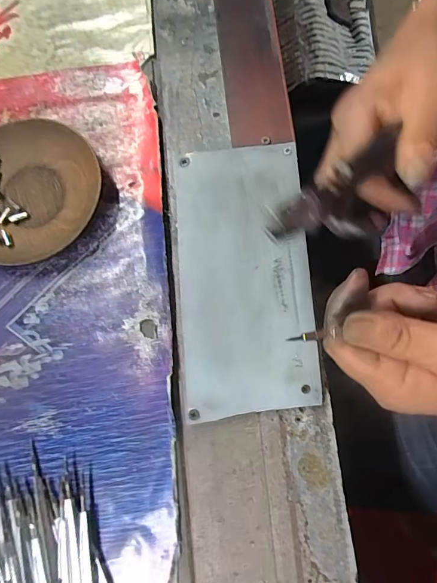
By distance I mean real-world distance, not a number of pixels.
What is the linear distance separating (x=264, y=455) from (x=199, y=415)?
5.2 cm

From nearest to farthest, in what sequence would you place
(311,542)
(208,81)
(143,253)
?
(311,542), (143,253), (208,81)

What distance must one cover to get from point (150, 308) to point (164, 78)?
0.649ft

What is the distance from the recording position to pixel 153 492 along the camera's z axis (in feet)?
0.830

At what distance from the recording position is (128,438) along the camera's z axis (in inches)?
10.54

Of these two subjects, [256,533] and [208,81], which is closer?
[256,533]

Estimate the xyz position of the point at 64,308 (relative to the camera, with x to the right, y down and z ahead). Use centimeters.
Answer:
(-11.1, 1.5, 30.2)

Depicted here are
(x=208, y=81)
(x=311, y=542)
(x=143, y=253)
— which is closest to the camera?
(x=311, y=542)

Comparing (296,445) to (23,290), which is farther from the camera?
(23,290)

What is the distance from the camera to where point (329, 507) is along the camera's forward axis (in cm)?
23.4

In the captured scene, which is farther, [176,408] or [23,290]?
[23,290]

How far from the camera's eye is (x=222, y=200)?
0.975 ft

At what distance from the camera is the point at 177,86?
342 millimetres

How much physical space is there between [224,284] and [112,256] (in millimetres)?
90

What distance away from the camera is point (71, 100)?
1.150ft

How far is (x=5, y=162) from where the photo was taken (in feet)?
1.100

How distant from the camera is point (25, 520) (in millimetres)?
259

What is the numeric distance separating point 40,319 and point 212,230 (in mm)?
143

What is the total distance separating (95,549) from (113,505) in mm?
29

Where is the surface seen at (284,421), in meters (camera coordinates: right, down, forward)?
(0.046, 0.091, 0.254)

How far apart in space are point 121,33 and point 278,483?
0.382m

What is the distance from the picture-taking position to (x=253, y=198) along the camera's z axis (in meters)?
0.295

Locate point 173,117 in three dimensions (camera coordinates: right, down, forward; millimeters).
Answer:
(-33, -139, 335)
